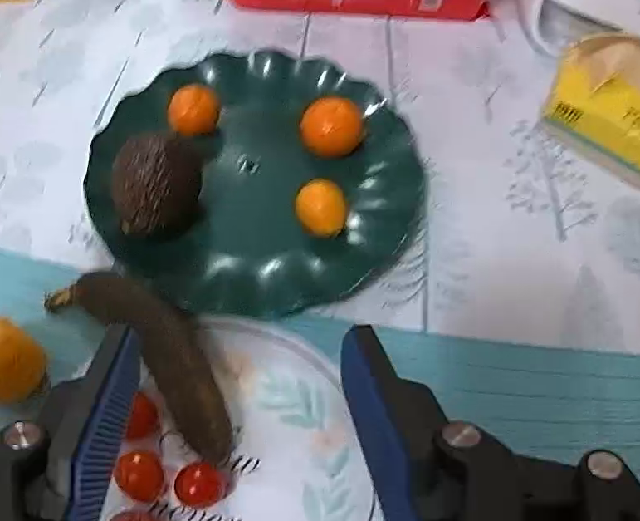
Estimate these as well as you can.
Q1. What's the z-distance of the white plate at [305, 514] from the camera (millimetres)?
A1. 260 mm

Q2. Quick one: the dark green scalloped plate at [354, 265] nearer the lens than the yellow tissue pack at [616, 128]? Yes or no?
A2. Yes

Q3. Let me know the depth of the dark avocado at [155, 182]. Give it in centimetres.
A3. 29.8 cm

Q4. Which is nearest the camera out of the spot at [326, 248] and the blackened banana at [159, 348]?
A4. The blackened banana at [159, 348]

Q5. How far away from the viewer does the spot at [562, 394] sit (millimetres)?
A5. 305 mm

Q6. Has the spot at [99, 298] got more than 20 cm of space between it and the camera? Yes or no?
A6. Yes

